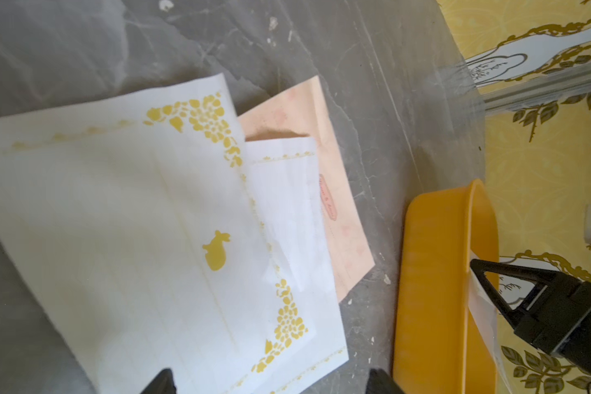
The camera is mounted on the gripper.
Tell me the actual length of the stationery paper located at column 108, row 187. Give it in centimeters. 14.6 cm
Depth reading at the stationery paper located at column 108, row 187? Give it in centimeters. 11.0 cm
